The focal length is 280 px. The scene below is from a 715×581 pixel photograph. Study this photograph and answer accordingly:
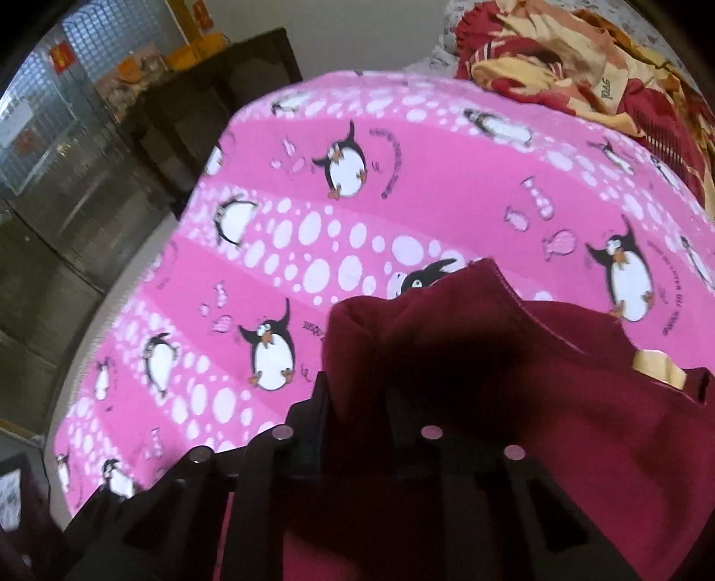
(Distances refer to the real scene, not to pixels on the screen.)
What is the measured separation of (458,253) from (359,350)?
7.6cm

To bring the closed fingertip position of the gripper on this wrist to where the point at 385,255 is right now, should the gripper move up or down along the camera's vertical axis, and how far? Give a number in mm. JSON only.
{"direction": "up", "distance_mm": 68}

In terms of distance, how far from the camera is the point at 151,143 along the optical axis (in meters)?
1.21

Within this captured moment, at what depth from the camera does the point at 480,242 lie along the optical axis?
13.2 cm

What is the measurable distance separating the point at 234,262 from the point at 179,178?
6.531ft

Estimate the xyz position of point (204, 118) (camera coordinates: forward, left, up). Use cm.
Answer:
(149.2, 112.3, 143.9)

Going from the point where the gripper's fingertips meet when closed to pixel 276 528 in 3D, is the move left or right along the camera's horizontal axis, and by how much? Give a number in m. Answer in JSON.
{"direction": "left", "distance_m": 0.018}

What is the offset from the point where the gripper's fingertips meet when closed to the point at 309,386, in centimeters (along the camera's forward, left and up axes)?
(2.9, 2.7, -1.0)

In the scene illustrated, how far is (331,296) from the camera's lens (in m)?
0.17

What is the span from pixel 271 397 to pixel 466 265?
0.452ft

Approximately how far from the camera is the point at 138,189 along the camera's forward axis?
4.661 feet

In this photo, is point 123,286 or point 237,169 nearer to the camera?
point 237,169

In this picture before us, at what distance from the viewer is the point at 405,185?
150 millimetres

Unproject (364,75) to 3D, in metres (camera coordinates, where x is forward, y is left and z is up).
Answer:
(0.253, -0.015, 0.292)

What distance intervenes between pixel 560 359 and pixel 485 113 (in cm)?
17.0

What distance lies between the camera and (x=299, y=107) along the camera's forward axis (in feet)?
0.65

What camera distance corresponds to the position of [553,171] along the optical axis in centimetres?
11.1

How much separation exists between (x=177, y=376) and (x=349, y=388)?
0.16 metres

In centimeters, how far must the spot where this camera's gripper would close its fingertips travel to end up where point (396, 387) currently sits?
3.3

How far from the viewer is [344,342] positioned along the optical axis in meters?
0.12

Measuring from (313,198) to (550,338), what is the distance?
6.83 inches

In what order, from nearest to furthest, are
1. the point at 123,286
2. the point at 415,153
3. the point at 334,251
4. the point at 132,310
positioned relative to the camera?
the point at 415,153 < the point at 334,251 < the point at 132,310 < the point at 123,286

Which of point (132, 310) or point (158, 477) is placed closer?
point (158, 477)

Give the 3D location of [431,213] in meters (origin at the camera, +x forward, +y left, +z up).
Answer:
(0.144, -0.044, 0.053)

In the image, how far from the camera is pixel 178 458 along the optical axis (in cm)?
15.3

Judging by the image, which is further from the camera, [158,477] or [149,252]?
[149,252]

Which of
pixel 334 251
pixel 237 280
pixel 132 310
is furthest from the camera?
pixel 132 310
